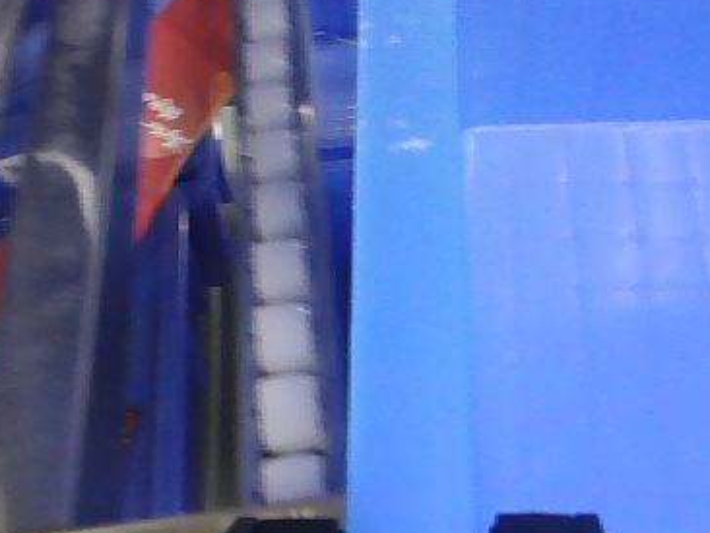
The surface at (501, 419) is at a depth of 29.2 centimeters.
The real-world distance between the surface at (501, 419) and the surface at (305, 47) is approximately 31.8 centimeters.
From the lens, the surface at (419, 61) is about 16.4 centimeters away.
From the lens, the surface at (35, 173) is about 43.8 centimeters away.
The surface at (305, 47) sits 55.0 centimeters from the camera.
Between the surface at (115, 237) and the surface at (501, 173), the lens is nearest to the surface at (501, 173).
